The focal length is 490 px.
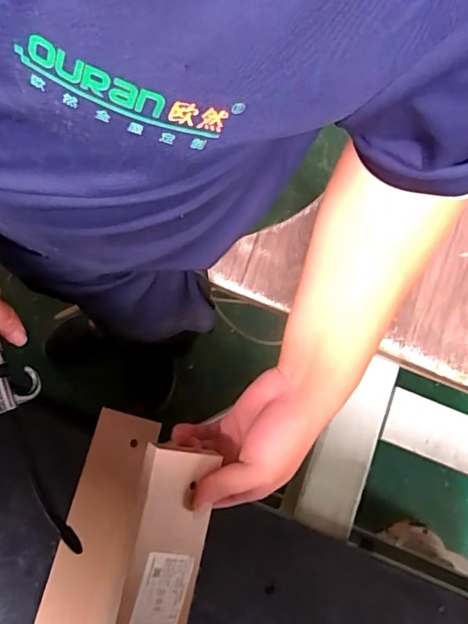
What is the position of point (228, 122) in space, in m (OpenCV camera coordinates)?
(-0.003, -0.078, 0.198)

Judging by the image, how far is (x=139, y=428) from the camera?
453 mm

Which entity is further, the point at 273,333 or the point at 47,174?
the point at 273,333

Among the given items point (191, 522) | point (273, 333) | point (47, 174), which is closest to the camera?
point (47, 174)

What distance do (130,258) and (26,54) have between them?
0.714 ft

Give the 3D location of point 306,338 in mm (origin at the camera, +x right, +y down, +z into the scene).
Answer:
(54, 19, 385)

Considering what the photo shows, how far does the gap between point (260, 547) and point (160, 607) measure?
13.1 cm

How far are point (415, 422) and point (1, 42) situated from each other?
0.499 m

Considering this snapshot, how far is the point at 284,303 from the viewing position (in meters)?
0.517

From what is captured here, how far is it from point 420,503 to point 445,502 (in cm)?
5.4

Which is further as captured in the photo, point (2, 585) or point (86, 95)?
point (2, 585)

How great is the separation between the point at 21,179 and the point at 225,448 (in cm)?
27.4

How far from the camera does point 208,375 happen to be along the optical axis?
1.235m

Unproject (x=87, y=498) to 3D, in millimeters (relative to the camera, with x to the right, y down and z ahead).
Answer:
(-134, 168, 432)

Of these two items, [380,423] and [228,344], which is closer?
[380,423]

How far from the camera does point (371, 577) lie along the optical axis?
1.557 ft

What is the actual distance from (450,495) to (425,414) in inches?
32.61

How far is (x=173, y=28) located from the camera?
16.0 cm

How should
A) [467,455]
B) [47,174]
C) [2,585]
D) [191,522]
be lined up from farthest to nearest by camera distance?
[467,455], [2,585], [191,522], [47,174]

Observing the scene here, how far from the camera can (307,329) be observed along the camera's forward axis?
0.385 meters

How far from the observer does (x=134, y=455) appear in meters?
0.448

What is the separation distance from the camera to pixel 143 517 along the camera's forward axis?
0.355 m

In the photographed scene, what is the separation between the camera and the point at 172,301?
1.651ft
